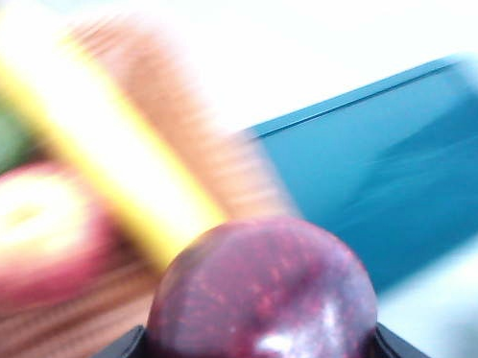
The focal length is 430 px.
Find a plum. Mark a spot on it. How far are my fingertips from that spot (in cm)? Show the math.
Where the fingertips would meet: pixel (262, 335), depth ≈ 12.3 cm
Plum: pixel (263, 317), depth ≈ 9.4 cm
Ahead = object depth − fingertip depth = 9.4 − 12.3 = -2.9 cm
Right of the fingertips ≈ 0.0 cm
Down from the fingertips ≈ -1.1 cm
Distance = √(ahead² + right² + down²) = √((-2.9)² + 0.0² + (-1.1)²) = 3.1 cm
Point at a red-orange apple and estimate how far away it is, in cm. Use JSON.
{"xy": [31, 240], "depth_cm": 19.7}
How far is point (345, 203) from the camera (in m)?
0.325
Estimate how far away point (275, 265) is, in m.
0.102
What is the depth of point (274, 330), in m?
0.093
